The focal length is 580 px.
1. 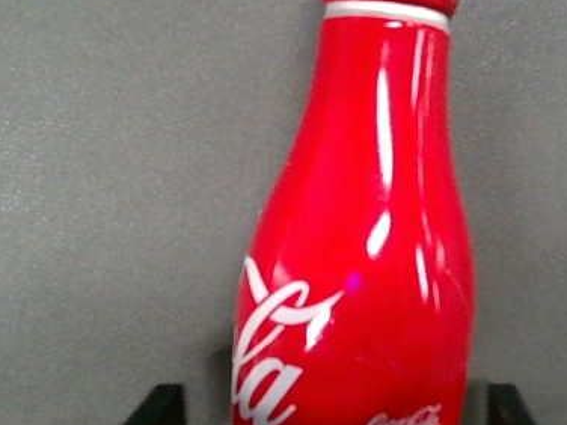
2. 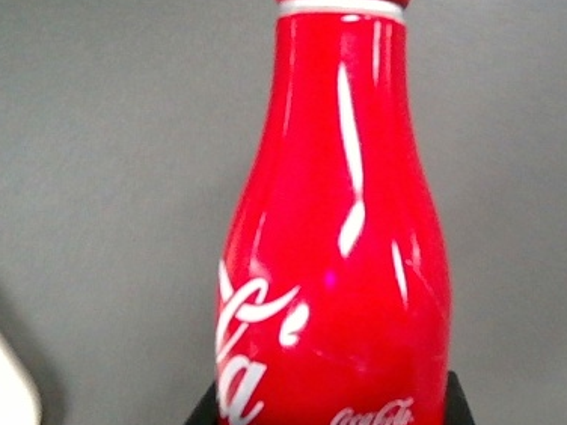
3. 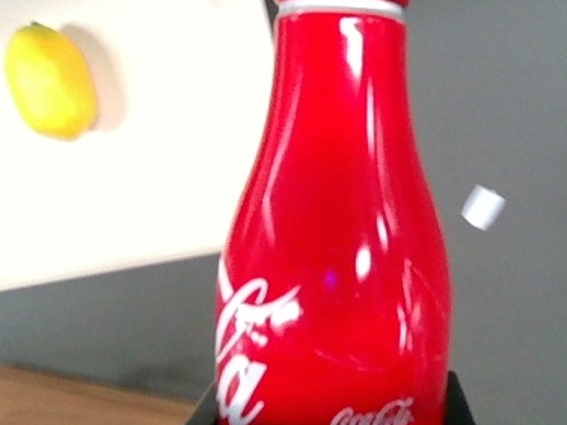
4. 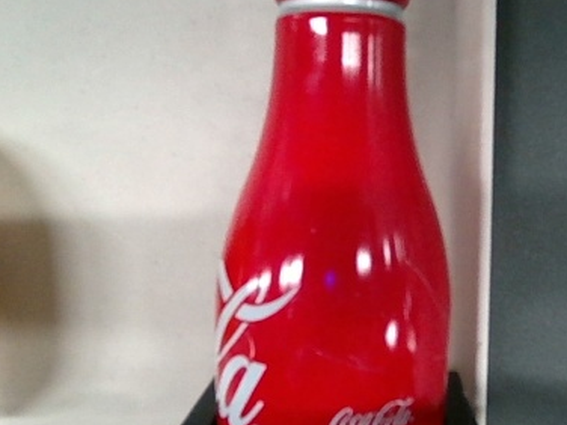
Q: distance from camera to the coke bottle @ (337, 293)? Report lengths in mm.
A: Around 104mm
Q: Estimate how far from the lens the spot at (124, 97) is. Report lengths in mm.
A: Around 176mm
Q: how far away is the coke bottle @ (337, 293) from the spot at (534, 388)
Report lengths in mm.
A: Around 94mm
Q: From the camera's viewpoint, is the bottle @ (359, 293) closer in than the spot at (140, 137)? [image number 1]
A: Yep
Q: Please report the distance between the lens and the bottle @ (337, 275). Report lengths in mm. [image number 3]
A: Around 106mm
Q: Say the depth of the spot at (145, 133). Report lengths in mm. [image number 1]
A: Around 154mm
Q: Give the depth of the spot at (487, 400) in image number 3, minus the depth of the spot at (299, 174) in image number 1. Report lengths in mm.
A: 362mm
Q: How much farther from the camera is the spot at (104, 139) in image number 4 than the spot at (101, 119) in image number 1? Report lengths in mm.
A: 23mm
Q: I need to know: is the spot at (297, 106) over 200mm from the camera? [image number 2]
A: Nope
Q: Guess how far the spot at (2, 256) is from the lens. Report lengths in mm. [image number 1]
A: Around 163mm
